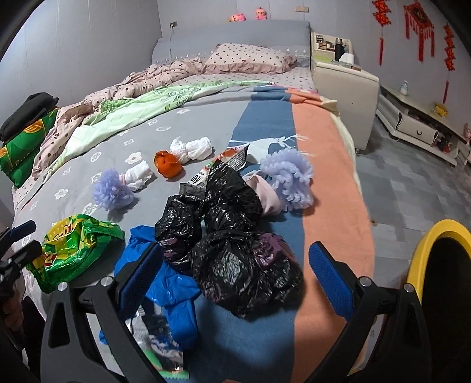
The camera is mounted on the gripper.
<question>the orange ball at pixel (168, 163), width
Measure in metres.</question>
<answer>0.043 m</answer>
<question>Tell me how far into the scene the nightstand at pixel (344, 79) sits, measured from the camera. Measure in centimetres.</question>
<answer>80.7 cm</answer>
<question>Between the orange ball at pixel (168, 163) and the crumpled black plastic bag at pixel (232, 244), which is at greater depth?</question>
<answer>the orange ball</answer>
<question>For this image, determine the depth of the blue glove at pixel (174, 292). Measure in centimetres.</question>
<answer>13.7 cm</answer>
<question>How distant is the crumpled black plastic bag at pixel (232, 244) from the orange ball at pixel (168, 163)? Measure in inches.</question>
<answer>8.3 in</answer>
